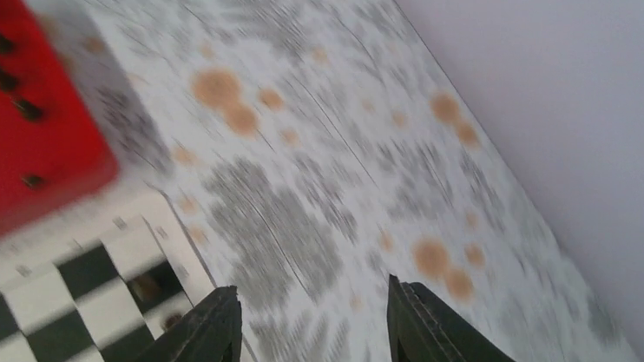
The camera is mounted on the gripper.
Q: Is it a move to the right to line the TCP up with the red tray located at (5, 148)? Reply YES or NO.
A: NO
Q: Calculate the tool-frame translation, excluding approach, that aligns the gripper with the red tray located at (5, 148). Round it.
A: Move the gripper 26 cm left and 4 cm down.
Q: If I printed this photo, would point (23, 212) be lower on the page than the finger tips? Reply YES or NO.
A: NO.
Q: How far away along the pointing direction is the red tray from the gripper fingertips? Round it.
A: 21 cm or so.
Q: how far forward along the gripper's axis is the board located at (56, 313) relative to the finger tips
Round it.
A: About 13 cm along the axis.
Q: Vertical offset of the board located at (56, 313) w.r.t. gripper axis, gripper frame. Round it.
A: Should be 15 cm down.
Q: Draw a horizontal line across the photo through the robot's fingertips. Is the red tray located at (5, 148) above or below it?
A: In the photo, the red tray located at (5, 148) is above the robot's fingertips.
